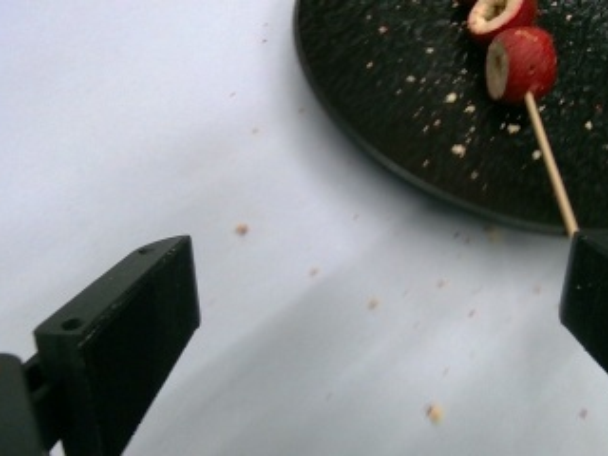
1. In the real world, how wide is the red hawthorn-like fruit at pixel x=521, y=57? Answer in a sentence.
The red hawthorn-like fruit at pixel x=521, y=57 is approximately 0.027 metres in width.
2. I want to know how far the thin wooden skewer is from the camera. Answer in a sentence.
In this image, the depth of the thin wooden skewer is roughly 0.139 metres.
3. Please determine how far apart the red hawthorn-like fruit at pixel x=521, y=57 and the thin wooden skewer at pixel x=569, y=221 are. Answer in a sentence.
distance from the red hawthorn-like fruit at pixel x=521, y=57 to the thin wooden skewer at pixel x=569, y=221 is roughly 0.069 metres
